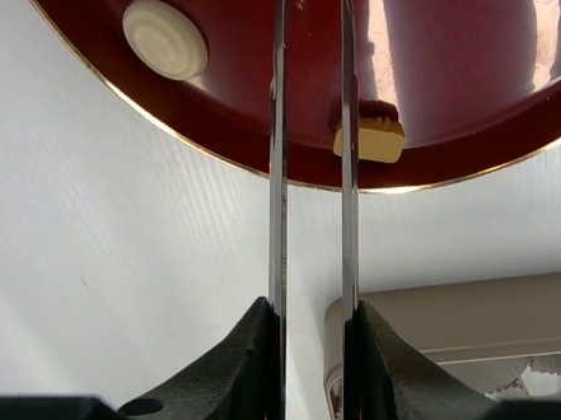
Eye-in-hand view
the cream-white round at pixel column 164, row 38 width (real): 27 mm.
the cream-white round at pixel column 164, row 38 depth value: 209 mm.
